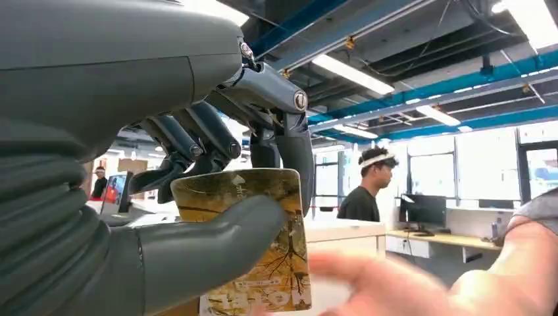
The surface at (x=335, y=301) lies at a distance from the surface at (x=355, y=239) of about 75 mm.
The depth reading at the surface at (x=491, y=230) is 1914 mm.
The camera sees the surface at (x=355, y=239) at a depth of 349 mm.
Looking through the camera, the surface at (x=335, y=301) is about 324 mm away.
